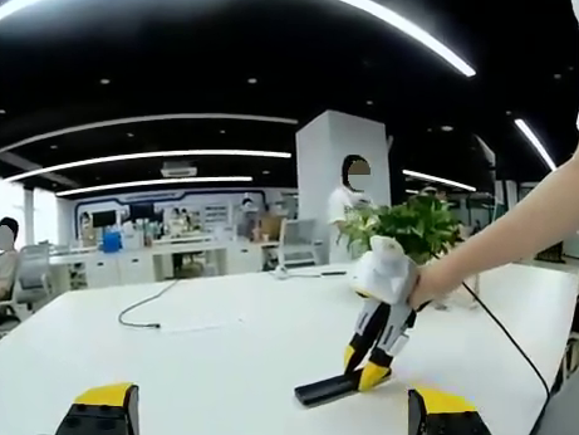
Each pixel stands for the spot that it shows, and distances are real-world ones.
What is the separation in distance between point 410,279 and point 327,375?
0.646 ft

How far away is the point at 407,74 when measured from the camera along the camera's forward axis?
2.48 metres

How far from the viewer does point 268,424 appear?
242 millimetres

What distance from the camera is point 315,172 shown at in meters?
3.74

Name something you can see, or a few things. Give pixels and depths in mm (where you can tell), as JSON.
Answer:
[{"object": "potted plant", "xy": [415, 224], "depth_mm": 714}, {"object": "table", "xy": [201, 361], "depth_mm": 392}, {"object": "thin cable", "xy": [140, 324]}]

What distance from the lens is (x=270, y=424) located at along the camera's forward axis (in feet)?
0.79

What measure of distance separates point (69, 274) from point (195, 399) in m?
2.99

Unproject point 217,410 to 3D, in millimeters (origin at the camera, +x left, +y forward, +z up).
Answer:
(91, 263, -241)

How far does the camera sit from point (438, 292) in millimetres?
284

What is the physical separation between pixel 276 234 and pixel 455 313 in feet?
8.59

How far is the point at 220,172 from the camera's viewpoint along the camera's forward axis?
4994 mm

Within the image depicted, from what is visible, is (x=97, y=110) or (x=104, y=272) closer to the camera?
(x=104, y=272)

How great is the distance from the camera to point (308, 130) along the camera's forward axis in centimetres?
393.5

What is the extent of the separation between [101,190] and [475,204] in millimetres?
8154

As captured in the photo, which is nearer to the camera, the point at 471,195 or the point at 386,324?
the point at 386,324

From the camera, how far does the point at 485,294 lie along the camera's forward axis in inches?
26.56

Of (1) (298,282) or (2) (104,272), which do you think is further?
(2) (104,272)

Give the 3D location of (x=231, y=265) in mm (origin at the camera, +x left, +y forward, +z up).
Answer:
(603, 2695, -498)
